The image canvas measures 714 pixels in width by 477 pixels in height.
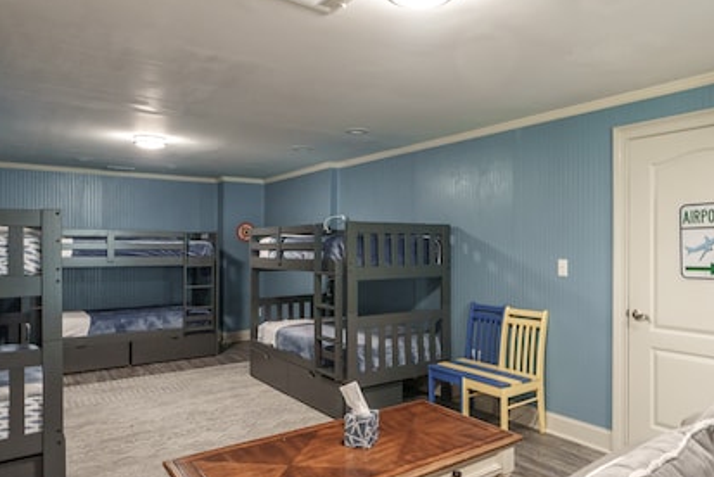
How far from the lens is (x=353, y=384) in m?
2.30

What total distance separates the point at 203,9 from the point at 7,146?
13.6 feet

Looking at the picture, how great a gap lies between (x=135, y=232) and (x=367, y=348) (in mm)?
3380

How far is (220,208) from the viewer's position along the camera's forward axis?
25.0ft

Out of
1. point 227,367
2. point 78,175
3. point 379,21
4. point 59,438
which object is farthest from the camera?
point 78,175

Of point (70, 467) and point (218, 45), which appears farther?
point (70, 467)

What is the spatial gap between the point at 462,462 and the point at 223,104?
290 centimetres

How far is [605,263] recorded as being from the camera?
3331 millimetres

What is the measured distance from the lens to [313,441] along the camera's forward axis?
2247mm

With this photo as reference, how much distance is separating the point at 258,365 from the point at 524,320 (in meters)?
2.79

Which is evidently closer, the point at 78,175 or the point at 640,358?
the point at 640,358

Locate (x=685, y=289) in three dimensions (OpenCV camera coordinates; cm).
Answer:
(197, 31, 292)

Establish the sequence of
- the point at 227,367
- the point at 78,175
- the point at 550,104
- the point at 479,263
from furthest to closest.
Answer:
the point at 78,175, the point at 227,367, the point at 479,263, the point at 550,104

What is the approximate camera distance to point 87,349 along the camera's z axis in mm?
5785

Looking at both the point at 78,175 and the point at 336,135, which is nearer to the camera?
the point at 336,135

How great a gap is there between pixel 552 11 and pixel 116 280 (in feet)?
21.0

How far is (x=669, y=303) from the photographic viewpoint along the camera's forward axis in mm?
2994

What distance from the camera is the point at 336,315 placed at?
158 inches

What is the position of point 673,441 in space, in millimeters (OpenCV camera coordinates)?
(683, 438, 1037)

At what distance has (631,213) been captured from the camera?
10.5 ft

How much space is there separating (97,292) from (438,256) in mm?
4658

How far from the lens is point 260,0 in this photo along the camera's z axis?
87.8 inches

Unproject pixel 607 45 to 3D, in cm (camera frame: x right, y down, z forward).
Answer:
(124, -95, 250)
